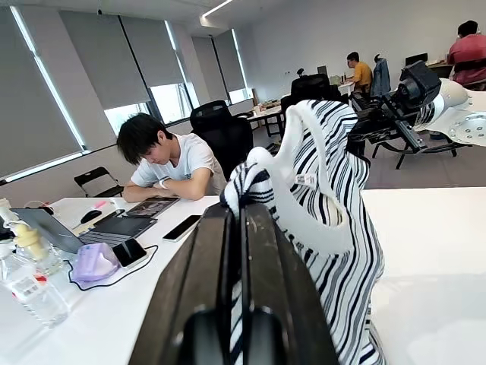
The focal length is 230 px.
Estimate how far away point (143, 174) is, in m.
1.26
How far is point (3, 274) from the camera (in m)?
0.48
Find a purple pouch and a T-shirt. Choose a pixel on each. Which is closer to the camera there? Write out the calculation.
Purple pouch: pixel (96, 264), depth ≈ 66.6 cm
T-shirt: pixel (196, 153), depth ≈ 111.5 cm
Depths: 66.6 < 111.5
Closer: purple pouch
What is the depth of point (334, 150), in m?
0.16
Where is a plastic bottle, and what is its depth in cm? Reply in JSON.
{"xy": [20, 277], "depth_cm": 50.1}
